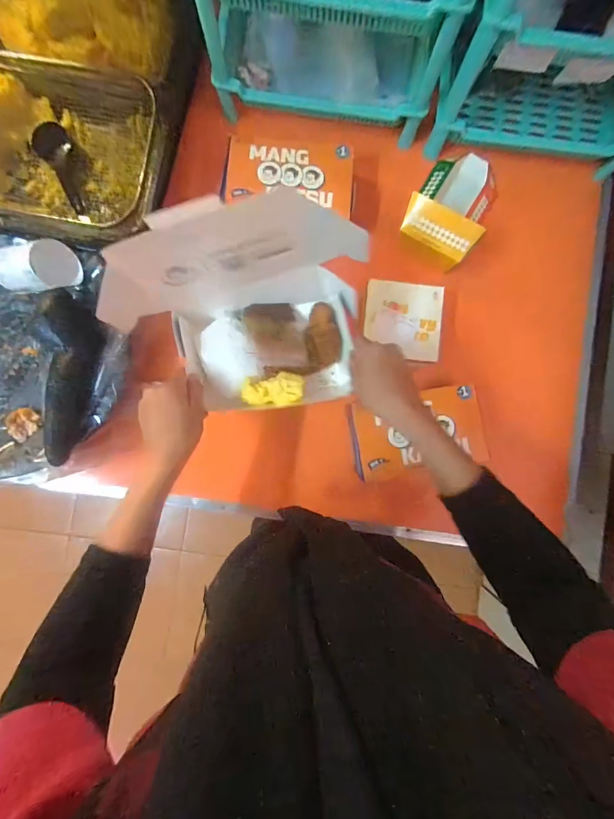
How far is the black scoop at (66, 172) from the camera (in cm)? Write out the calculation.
Opposite edges: (32, 133), (85, 213)
True size ≈ 13.9 cm
Size in the image = √((85 − 32)² + (213 − 133)²) = 96 px
Focal length ≈ 370 px
Depth = focal length × true size ÷ size in the image = 370 × 13.9 ÷ 96 = 53.6 cm
